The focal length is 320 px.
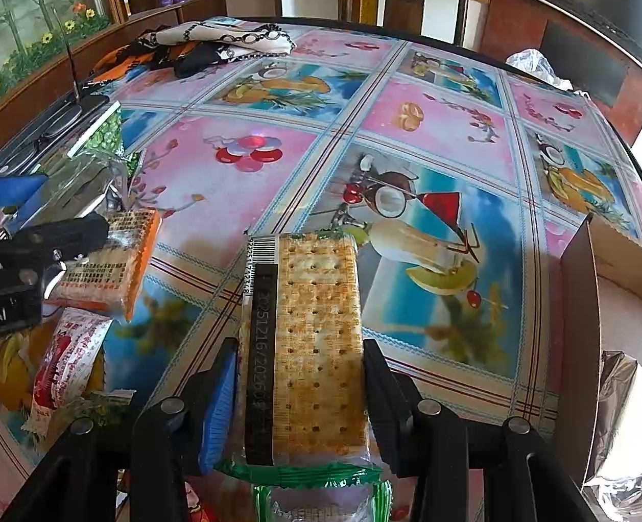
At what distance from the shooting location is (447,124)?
238 mm

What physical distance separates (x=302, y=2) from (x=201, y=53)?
1.218 metres

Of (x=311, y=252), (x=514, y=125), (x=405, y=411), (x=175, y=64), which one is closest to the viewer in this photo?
(x=405, y=411)

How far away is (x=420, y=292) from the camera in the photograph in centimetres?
14.7

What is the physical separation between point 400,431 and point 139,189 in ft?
0.677

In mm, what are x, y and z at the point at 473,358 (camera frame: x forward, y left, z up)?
(128, -71, -44)

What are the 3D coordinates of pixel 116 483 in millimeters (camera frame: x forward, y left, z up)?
(53, 52, -59)

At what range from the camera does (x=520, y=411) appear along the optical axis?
113 millimetres

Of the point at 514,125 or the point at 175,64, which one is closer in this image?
the point at 514,125

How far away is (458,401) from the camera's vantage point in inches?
4.63

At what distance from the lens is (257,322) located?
0.112 m

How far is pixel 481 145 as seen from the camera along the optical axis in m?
0.224

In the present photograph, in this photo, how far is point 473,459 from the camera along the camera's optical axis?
0.063 m

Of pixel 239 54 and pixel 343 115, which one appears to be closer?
pixel 343 115

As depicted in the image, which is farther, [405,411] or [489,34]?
[489,34]

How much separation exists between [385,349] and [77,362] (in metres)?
0.138

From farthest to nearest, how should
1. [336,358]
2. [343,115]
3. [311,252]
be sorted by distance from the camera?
[343,115]
[311,252]
[336,358]

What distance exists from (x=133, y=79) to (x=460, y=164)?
408 millimetres

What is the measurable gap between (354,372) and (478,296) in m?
0.084

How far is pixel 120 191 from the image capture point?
0.487ft

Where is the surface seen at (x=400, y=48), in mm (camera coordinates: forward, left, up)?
(361, -119, 300)

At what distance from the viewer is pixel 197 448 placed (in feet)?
0.203

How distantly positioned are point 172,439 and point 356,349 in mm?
69
